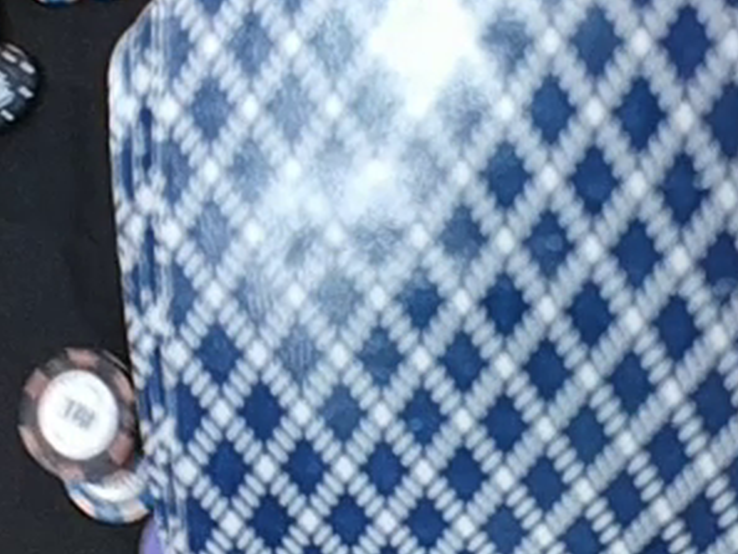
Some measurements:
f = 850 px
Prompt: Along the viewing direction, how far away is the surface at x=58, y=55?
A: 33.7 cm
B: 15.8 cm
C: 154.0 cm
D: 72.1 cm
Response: A

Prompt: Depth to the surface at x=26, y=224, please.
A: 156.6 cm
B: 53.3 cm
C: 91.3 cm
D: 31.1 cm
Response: D

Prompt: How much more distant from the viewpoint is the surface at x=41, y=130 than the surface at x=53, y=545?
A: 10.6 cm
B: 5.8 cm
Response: B

